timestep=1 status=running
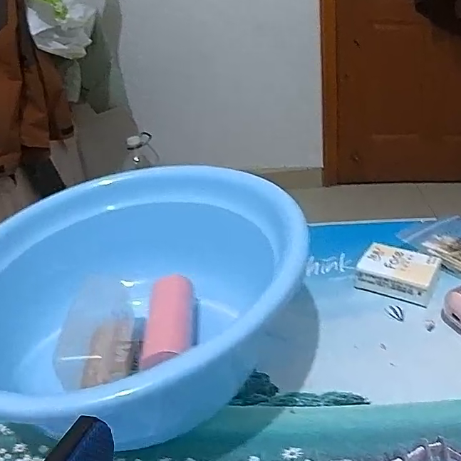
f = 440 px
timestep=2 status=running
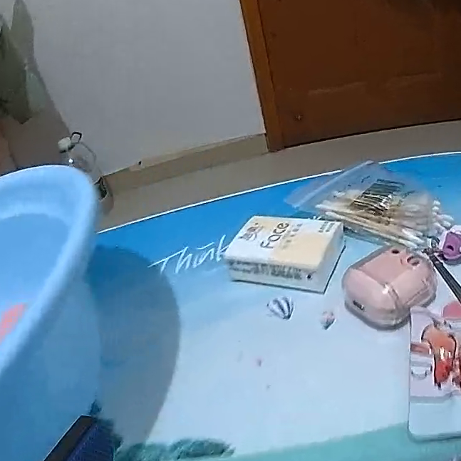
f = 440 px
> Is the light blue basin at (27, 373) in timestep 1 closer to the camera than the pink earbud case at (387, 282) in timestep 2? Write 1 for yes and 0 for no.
0
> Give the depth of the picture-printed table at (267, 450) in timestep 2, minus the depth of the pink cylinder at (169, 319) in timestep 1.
-10.0cm.
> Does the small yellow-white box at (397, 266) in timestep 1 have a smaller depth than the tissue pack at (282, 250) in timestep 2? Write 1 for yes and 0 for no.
0
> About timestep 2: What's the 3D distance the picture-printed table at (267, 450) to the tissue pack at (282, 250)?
12.0cm.
